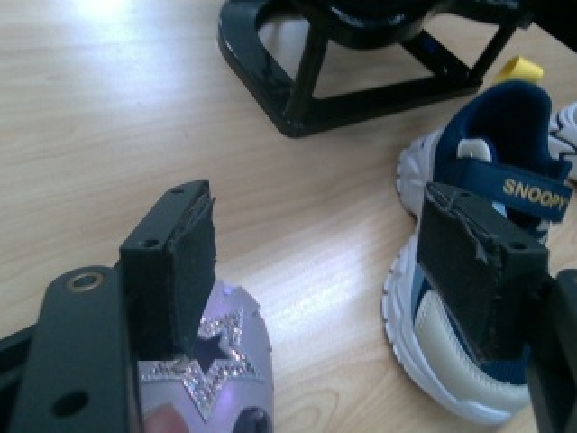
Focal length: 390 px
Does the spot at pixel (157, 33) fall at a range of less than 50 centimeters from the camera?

yep

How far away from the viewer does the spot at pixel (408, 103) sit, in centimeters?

37.8 centimeters

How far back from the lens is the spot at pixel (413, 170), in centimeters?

30.1 centimeters

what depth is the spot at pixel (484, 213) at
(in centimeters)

9.0 centimeters

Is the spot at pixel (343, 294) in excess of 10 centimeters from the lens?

yep

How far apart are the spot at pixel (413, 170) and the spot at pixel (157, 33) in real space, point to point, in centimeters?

26.7 centimeters

